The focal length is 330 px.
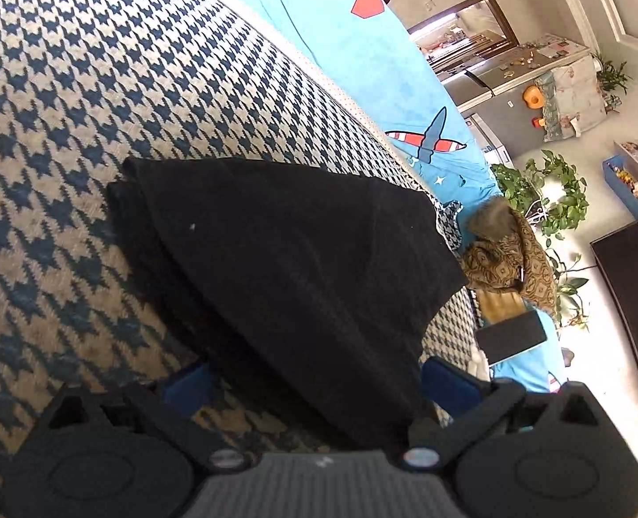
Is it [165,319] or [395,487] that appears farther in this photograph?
[165,319]

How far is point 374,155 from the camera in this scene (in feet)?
1.574

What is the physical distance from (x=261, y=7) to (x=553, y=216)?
5.446ft

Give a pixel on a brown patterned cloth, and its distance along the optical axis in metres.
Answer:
[511, 262], 0.560 metres

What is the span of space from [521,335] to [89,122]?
2.254 feet

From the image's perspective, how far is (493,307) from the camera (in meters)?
0.617

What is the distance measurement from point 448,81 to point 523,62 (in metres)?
0.662

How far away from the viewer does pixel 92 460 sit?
48 mm

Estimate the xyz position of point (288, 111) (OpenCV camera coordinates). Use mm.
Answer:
(-32, -153, 316)

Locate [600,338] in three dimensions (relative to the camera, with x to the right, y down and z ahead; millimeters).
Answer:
(1320, 340, 1083)

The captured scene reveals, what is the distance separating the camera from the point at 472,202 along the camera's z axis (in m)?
0.727

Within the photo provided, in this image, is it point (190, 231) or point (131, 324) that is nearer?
point (131, 324)

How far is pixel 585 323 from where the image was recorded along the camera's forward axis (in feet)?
3.825

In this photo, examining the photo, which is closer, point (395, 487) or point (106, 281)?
point (395, 487)

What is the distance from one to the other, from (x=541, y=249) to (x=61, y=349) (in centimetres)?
74.5

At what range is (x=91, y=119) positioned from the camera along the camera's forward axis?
13.6 cm

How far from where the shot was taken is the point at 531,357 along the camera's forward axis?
0.529m

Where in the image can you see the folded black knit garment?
(281, 262)

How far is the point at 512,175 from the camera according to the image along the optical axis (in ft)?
4.677
